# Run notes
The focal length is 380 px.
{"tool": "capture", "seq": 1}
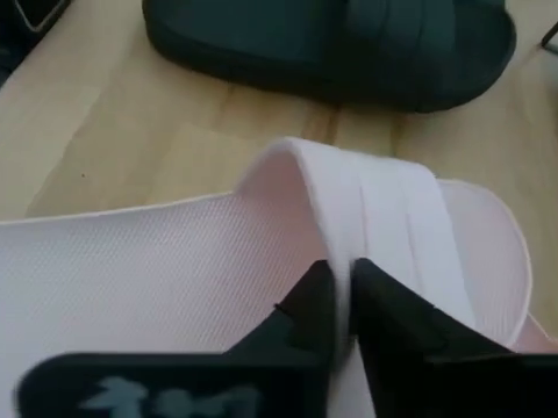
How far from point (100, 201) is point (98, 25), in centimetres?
12.3 cm
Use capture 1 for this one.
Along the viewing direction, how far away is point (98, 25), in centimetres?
23.9 cm
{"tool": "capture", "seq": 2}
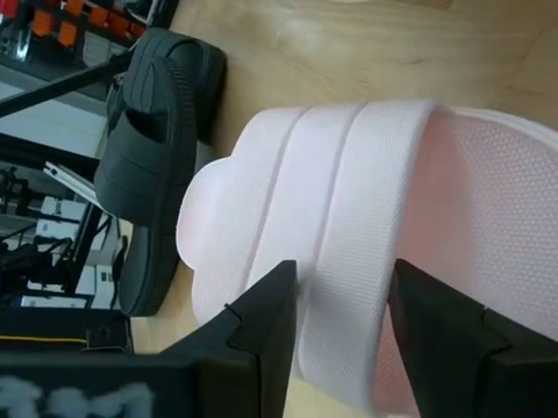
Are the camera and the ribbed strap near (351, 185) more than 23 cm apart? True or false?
false
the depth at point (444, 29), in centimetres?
15.2 cm
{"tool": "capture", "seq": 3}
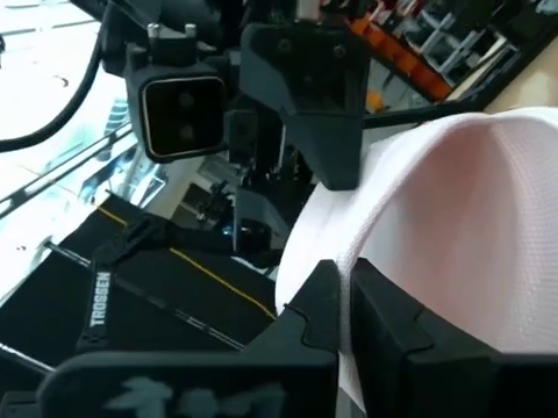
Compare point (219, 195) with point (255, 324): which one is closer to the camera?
point (255, 324)
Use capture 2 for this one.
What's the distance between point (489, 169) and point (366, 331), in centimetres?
5.5 cm
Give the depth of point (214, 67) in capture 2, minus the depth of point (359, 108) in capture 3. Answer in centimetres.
19.3 cm
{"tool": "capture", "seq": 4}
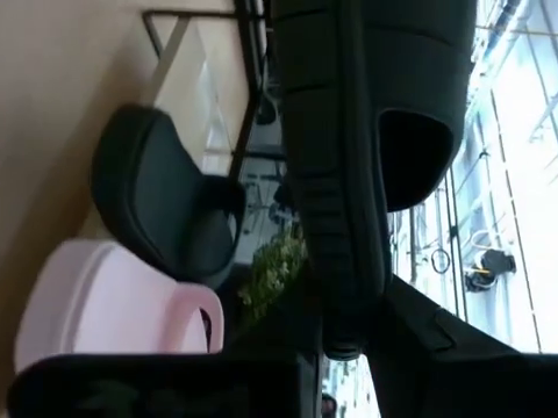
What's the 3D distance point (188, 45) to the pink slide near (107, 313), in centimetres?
24.3 cm
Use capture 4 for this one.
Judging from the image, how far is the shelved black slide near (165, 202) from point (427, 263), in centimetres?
457.1 cm
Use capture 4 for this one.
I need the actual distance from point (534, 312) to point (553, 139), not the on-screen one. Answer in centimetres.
167.0 cm
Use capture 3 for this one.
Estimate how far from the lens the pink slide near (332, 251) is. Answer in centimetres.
10.9 cm
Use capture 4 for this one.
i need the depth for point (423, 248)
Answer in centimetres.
444.6 cm
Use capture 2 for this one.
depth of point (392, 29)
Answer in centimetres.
17.8 cm
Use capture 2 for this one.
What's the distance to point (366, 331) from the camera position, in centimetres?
9.0 cm
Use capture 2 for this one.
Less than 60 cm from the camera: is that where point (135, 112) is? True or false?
true
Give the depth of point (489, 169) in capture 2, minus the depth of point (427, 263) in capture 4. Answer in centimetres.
-428.5 cm
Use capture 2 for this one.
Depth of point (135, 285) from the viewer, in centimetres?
35.9 cm
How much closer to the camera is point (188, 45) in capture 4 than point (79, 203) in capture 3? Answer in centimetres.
363.3 cm
